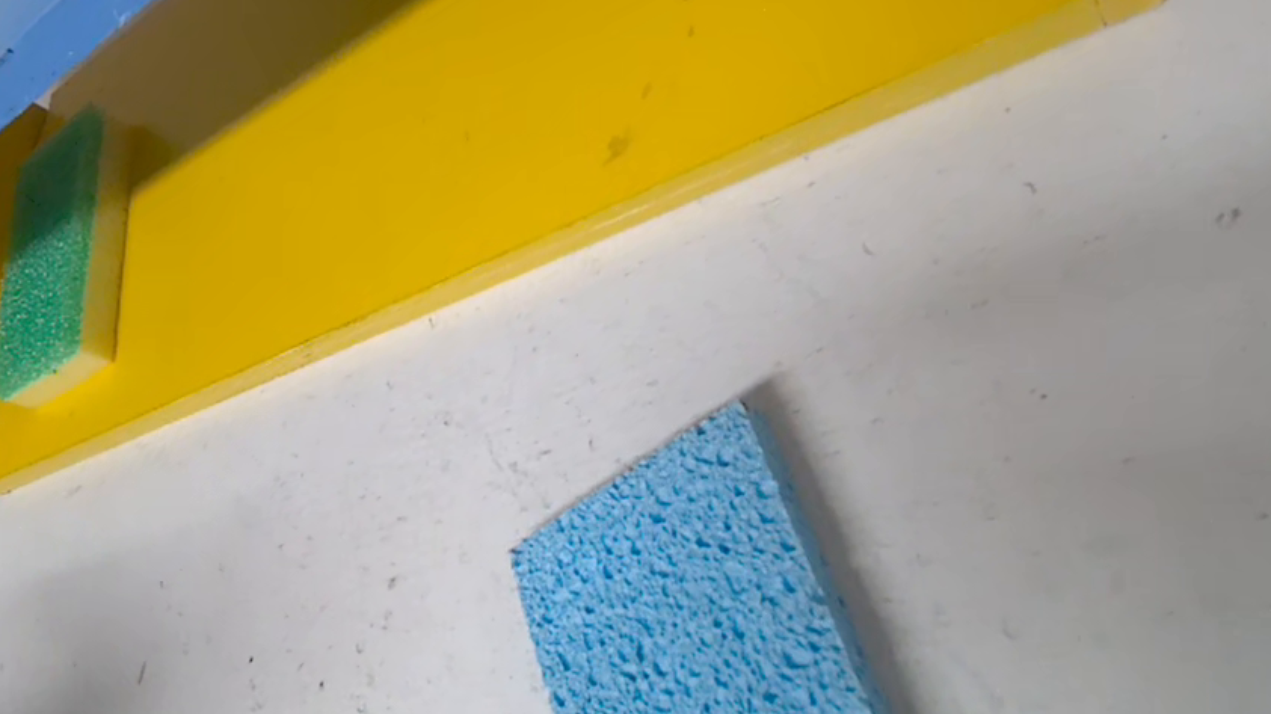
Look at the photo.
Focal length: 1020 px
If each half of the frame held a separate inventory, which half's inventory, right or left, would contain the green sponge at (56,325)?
left

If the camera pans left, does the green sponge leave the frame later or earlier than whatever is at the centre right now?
later

